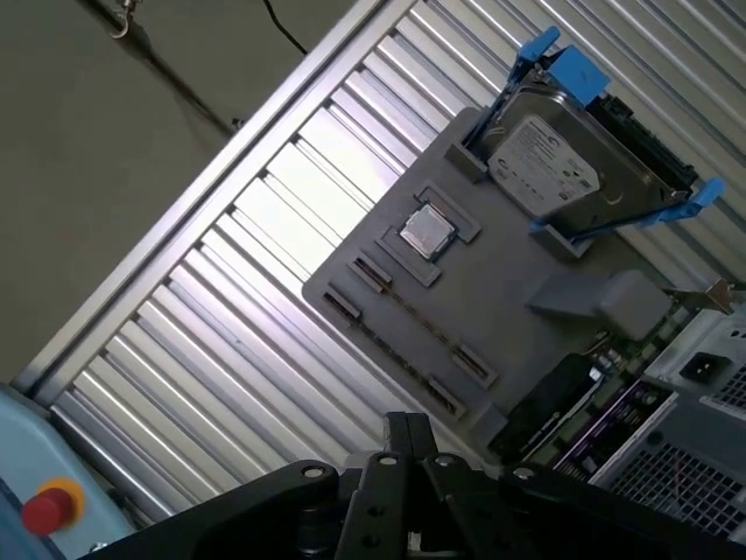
<question>How wide is the processor chip, so I know how far to open the claw? (in centimetres) Roughly is fine. Say it as you would aloud.</question>
<answer>Four centimetres</answer>
